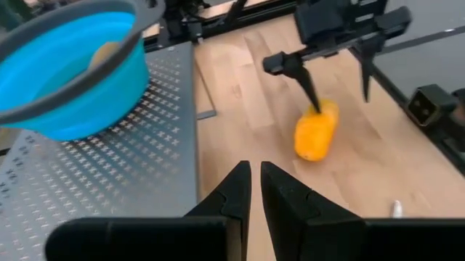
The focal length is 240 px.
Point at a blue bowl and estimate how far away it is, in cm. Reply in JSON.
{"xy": [65, 100], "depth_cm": 18.8}
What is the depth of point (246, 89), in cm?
48.2
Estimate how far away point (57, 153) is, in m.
0.253
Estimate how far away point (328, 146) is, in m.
0.334
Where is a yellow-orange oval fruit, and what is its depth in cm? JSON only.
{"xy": [315, 127], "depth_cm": 33.2}
